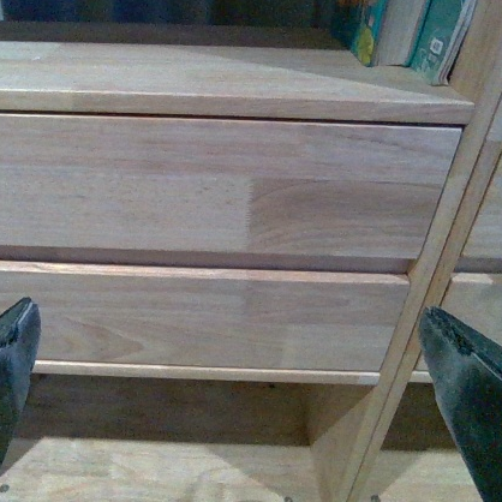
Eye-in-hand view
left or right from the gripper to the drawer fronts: left
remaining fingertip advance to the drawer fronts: 30 centimeters
